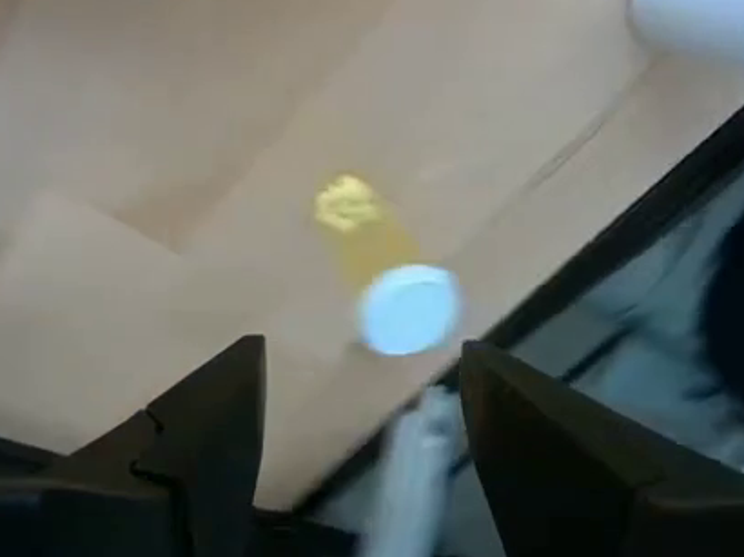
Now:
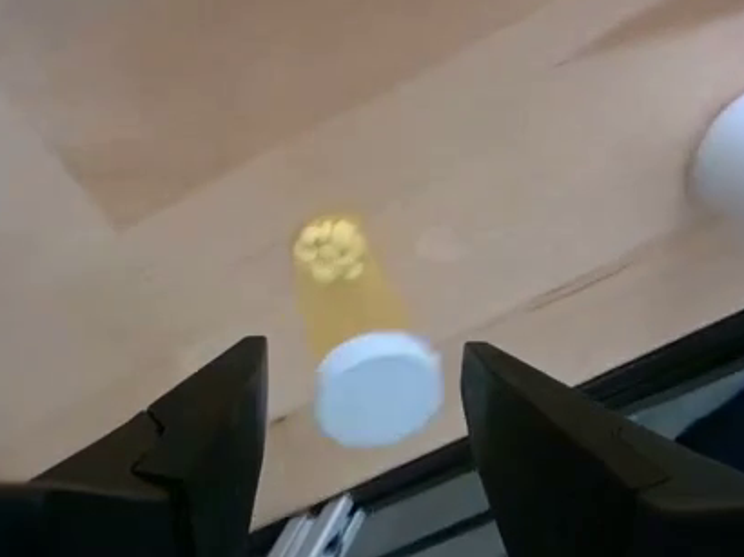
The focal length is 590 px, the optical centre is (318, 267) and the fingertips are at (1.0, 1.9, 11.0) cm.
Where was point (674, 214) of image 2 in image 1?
[631, 62]
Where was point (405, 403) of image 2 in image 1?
[432, 314]
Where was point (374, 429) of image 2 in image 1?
[415, 339]
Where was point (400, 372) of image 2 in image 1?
[421, 293]
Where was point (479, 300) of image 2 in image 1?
[481, 197]
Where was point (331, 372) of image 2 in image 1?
[367, 308]
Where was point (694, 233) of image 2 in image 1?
[653, 71]
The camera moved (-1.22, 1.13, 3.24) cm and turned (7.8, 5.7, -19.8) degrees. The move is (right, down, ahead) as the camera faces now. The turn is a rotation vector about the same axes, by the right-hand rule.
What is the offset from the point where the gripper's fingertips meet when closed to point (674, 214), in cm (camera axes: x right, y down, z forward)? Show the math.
In image 1: (631, 62)
Lens distortion: small
With the camera's turn undone = (631, 62) rotated by (-7.8, -5.7, 19.8) degrees = (587, 253)
Parallax in x = 587 - 674 = -87 px
Pixels from centre = 587 - 318 = 269 px
Depth = (focal length * move right - pixels from centre * move ahead) / parallax = (590 * (-1.22) - 269 * 3.24) / (-87) = (-719.8 - 871.56) / (-87) = -1591.36 / (-87) = 18.3 cm
Right of the camera: about 11.2 cm
Down from the camera: about -1.6 cm
Offset = (right, down, depth) - fingertips = (11.2, -1.6, 18.3) - (1.0, 1.9, 11.0) = (10.2, -3.5, 7.3) cm
Between the fingers? no
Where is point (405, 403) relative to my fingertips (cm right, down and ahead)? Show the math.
In image 1: (432, 314)
Lens distortion: small
With the camera's turn undone = (432, 314) rotated by (-7.8, -5.7, 19.8) degrees = (338, 420)
Parallax in x = 338 - 405 = -67 px
Pixels from centre = 338 - 318 = 20 px
Depth = (focal length * move right - pixels from centre * move ahead) / parallax = (590 * (-1.22) - 20 * 3.24) / (-67) = (-719.8 - 64.8) / (-67) = -784.6 / (-67) = 11.7 cm
Right of the camera = (x - centre x) * depth / focal length = (405 - 318) * 11.7 / 590 = 1.7 cm
Down from the camera = (y - centre y) * depth / focal length = (403 - 267) * 11.7 / 590 = 2.7 cm
Offset = (right, down, depth) - fingertips = (1.7, 2.7, 11.7) - (1.0, 1.9, 11.0) = (0.7, 0.8, 0.7) cm
Between the fingers? maybe
